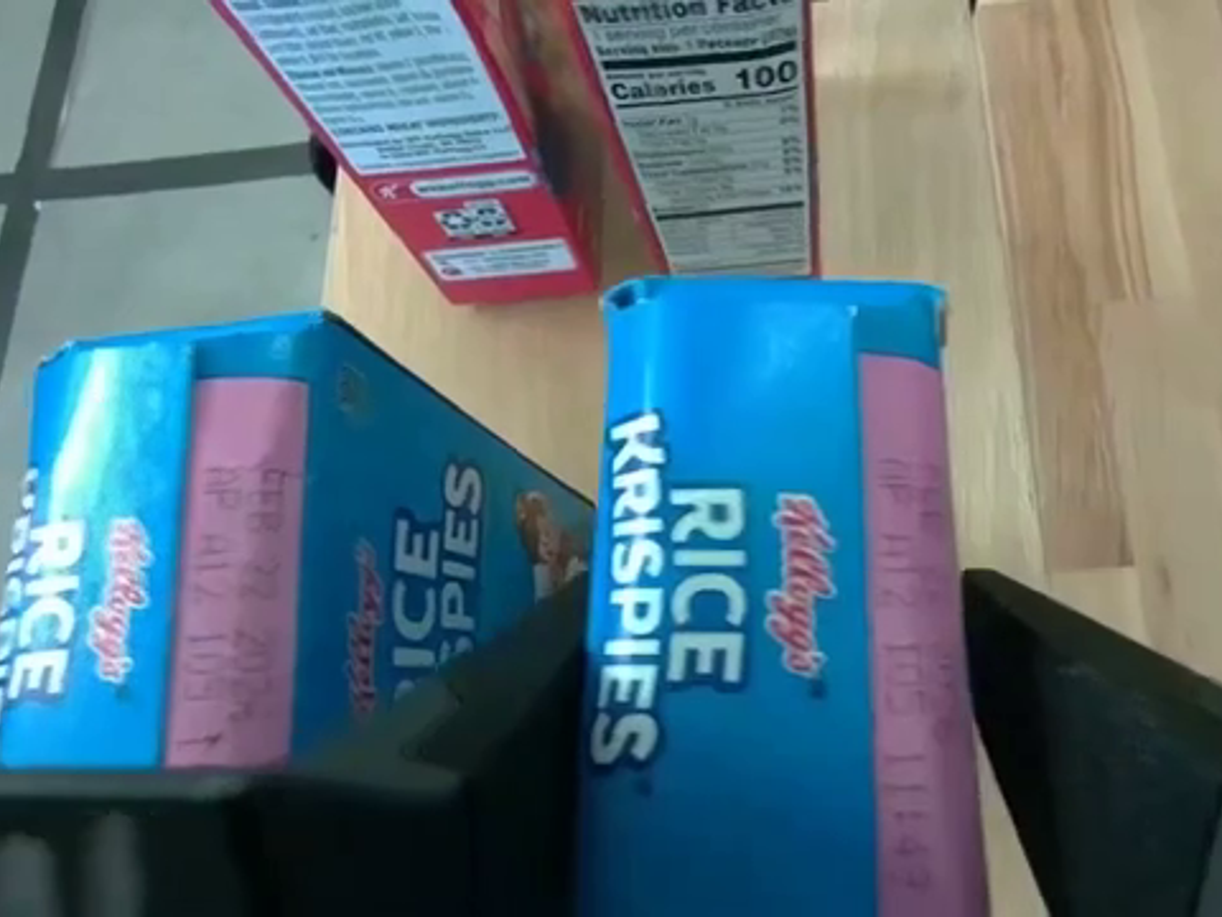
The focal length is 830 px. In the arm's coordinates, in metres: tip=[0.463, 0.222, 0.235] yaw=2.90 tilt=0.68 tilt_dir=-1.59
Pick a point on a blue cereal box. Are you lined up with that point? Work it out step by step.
Blue cereal box: at (780, 803)
Spot straight below the gripper: (802, 609)
Offset right in the picture ≈ 0.001 m
Offset up in the picture ≈ -0.021 m
Picture right, in the arm's axes = (cos(yaw), sin(yaw)) = (cos(2.90), sin(2.90)) = (-0.971, 0.239)
Picture up, in the arm's axes = (-sin(yaw), cos(yaw)) = (-0.239, -0.971)
Move = offset right · picture right + offset up · picture up = 0.001 · (-0.971, 0.239) + (-0.021) · (-0.239, -0.971) = (0.004, 0.021) m
New position = tip + move = (0.463, 0.222) + (0.004, 0.021) = (0.467, 0.243) m
Distance to move = √(0.004² + 0.021²) = 0.021 m
Lined up (within 0.02 m)? 0.021 ≥ 0.02, so no
